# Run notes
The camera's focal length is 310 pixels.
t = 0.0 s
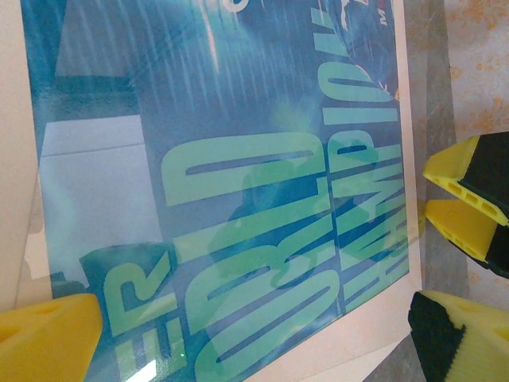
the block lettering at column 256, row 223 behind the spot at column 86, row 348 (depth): 5.9 centimetres.
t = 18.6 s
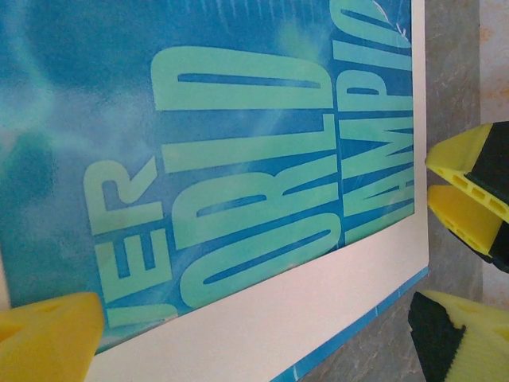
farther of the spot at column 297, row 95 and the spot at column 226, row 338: The spot at column 297, row 95.
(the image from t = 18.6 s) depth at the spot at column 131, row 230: 10.6 centimetres.
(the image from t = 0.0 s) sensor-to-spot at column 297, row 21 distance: 17.1 centimetres.
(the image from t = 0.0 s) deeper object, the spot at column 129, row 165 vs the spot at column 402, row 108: The spot at column 402, row 108.
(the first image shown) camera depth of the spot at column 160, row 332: 11.3 centimetres.
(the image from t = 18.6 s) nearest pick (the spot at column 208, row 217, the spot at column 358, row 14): The spot at column 208, row 217.
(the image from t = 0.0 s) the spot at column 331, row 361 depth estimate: 18.5 centimetres.
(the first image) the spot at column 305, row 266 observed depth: 17.1 centimetres.
